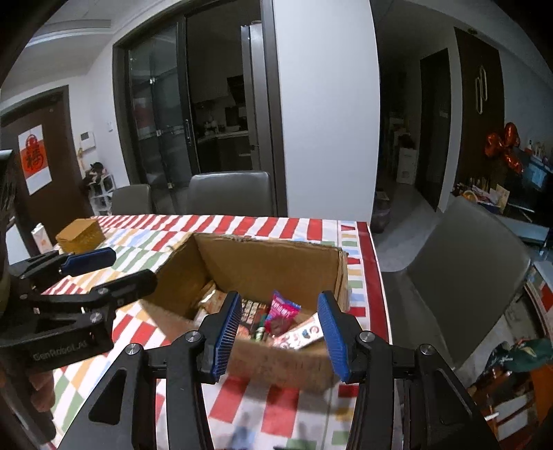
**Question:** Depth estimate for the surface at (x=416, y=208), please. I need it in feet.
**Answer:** 7.3 feet

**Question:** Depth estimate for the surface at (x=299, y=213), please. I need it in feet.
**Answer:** 4.9 feet

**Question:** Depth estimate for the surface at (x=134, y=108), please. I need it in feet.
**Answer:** 4.4 feet

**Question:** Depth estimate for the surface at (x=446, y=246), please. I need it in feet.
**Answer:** 1.7 feet

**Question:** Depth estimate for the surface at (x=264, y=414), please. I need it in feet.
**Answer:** 0.7 feet

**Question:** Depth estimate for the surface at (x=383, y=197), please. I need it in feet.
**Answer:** 6.2 feet

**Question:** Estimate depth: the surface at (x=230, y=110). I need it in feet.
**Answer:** 10.5 feet

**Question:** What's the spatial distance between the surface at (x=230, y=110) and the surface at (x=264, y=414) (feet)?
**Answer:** 13.0 feet

